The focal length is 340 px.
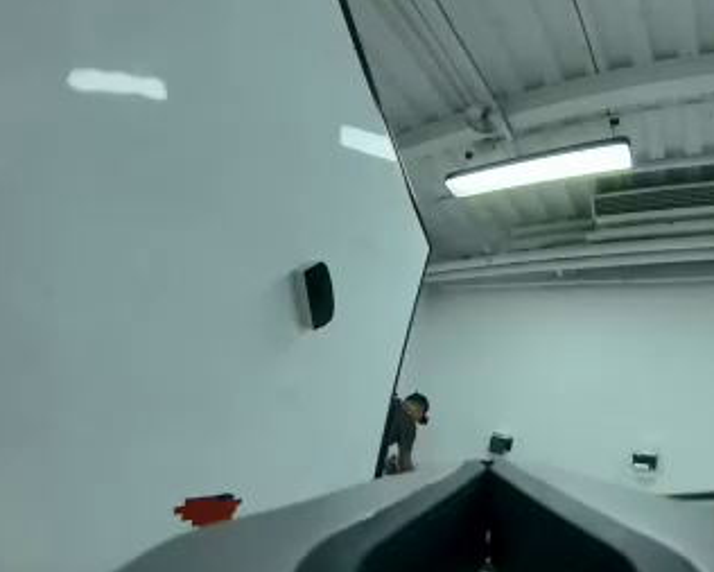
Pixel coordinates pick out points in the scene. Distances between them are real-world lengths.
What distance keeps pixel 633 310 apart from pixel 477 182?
58.45 inches

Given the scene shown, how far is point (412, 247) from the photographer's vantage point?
1.010m

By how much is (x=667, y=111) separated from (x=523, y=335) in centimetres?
190.5

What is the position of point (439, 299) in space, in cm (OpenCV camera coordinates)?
(77.9, 13.0, 324.6)

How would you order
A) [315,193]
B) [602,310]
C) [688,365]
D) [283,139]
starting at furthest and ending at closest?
[602,310] → [688,365] → [315,193] → [283,139]

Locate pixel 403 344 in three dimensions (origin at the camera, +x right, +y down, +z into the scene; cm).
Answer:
(13.6, 18.0, 104.4)

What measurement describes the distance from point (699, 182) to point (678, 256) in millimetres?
524

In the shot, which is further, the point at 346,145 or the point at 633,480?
the point at 633,480

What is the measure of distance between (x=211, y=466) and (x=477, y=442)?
243.6 cm

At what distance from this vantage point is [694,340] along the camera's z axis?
1.467 m

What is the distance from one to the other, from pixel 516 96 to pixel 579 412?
209.1cm

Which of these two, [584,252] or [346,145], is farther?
[584,252]

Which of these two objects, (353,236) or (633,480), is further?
(633,480)

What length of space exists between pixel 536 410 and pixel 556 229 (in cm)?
140.8

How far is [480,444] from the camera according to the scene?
92.76 inches

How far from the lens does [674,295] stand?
1673 mm

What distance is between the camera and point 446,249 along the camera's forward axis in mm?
3312

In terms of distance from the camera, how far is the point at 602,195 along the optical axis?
1706mm

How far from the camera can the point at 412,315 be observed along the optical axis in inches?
42.91

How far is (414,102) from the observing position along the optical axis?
193.8 cm

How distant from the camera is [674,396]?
1451 millimetres

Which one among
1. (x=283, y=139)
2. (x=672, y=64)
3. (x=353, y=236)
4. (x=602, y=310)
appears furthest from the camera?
(x=602, y=310)

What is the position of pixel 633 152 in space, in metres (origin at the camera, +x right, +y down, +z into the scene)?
(1.536, -0.837, 1.470)
